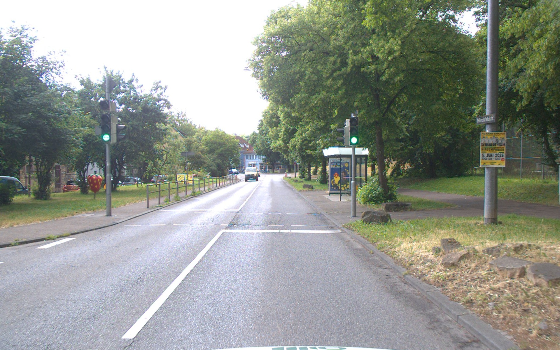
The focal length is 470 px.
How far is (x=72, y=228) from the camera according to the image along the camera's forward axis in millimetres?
12744

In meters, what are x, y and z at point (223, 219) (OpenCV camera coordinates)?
(-2.09, 1.53, 16.11)

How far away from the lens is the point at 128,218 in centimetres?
1588

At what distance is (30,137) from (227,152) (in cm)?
5684

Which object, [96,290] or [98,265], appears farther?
[98,265]

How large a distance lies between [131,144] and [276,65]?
13.1m

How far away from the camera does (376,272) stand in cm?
741

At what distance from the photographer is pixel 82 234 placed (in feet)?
39.5

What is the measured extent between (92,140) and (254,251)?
19014 mm

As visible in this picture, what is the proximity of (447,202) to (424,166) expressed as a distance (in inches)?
1010

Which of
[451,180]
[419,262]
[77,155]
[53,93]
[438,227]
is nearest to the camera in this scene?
[419,262]

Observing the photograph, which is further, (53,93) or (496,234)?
(53,93)

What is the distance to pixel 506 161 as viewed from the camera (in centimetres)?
1187

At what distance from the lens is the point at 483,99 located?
2026 cm

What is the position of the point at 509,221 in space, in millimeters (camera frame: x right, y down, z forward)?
(5824, 1214, 12204)

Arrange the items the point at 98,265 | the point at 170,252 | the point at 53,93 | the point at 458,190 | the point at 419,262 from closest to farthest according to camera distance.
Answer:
the point at 419,262
the point at 98,265
the point at 170,252
the point at 53,93
the point at 458,190

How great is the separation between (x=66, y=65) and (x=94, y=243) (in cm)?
1178

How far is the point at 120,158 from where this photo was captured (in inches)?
1232

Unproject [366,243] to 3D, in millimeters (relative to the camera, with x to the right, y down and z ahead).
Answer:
(1769, 1470, 10170)

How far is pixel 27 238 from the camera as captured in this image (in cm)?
1107

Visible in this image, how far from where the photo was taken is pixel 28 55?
19546mm

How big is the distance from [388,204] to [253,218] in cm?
548

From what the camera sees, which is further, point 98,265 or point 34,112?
point 34,112
